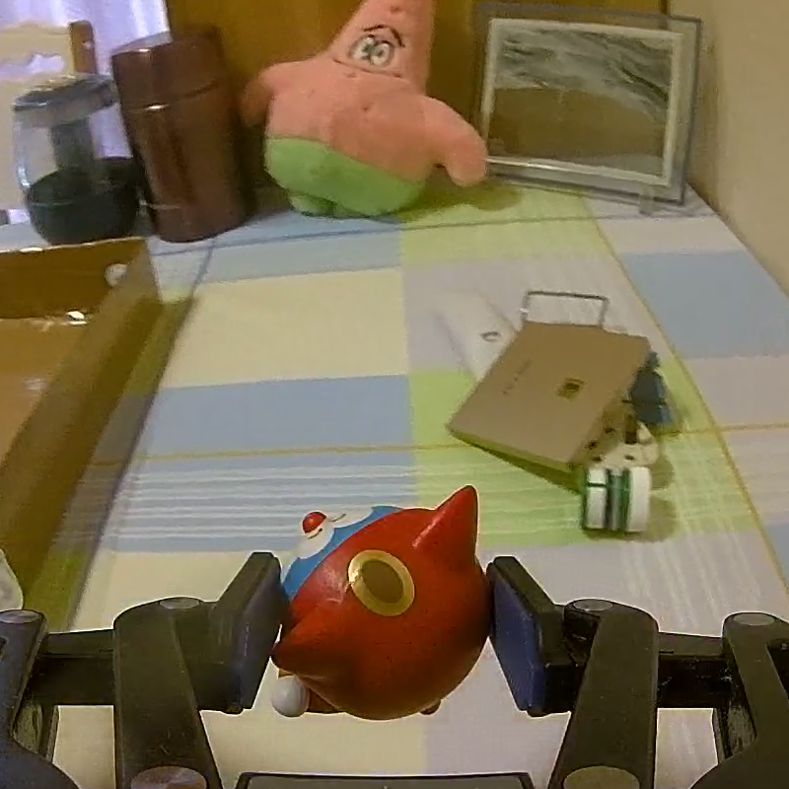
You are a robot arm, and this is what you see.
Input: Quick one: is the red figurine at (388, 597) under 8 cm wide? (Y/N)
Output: Y
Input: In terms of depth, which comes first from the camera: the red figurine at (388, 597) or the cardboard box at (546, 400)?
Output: The red figurine
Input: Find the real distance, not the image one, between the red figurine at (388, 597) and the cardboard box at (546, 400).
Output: 0.278 m
